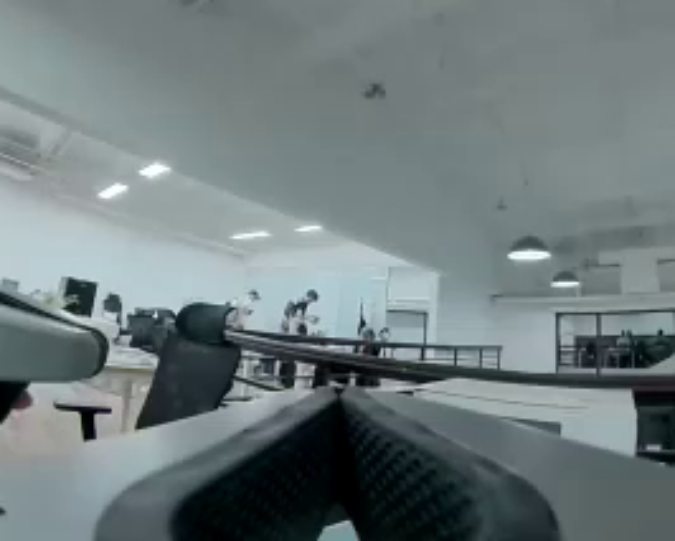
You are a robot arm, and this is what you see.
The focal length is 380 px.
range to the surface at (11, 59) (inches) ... 73
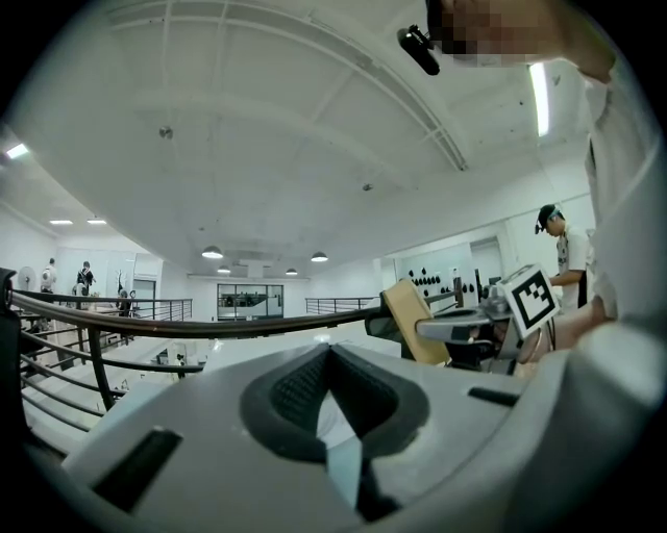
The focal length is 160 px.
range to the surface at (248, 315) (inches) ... 220
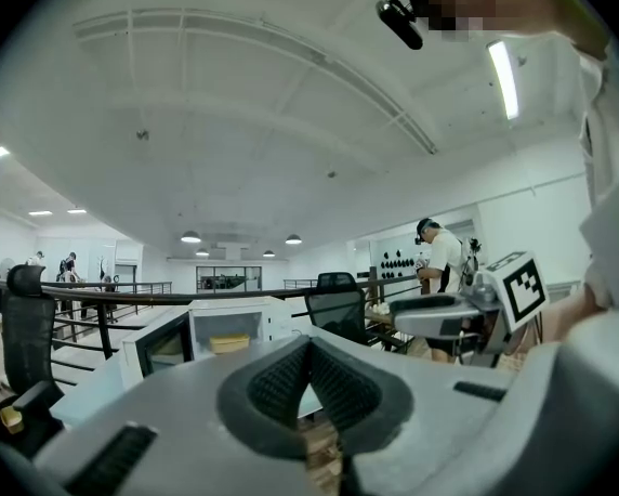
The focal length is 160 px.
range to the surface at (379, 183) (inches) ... 149
